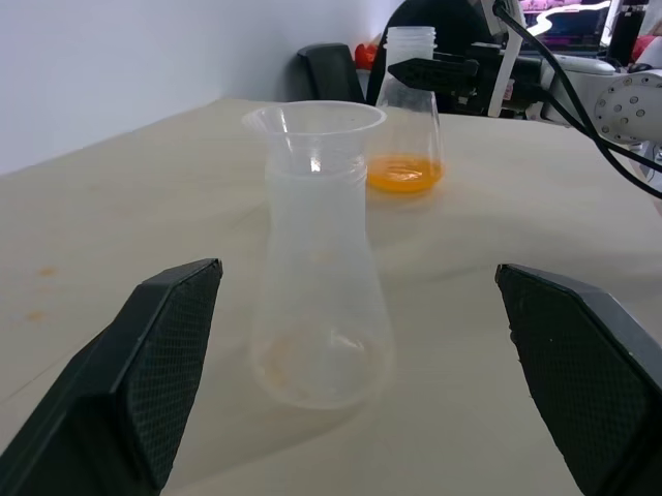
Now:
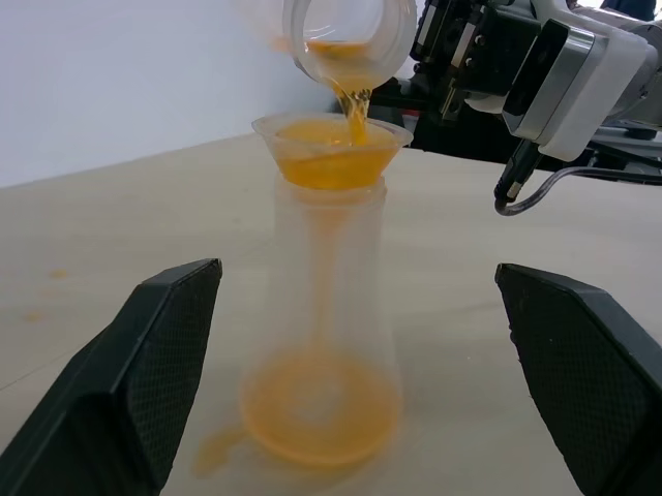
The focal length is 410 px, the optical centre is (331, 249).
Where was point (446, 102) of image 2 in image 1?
moved
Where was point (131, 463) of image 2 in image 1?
on the gripper
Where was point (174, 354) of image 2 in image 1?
on the gripper
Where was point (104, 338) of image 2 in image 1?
on the gripper
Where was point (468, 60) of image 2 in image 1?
moved
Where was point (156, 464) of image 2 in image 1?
on the gripper
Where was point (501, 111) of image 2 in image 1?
moved
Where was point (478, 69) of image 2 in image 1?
moved
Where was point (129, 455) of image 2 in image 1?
on the gripper
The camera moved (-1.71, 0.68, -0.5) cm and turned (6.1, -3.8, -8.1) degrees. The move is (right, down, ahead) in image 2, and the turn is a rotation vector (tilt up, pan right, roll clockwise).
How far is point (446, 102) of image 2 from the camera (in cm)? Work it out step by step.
In image 1: it moved, so can't triangulate
Depth by eye ≈ 18.9 cm
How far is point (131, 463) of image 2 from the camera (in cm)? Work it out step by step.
In image 1: it moves with the camera, so can't triangulate
Depth by eye ≈ 6.1 cm
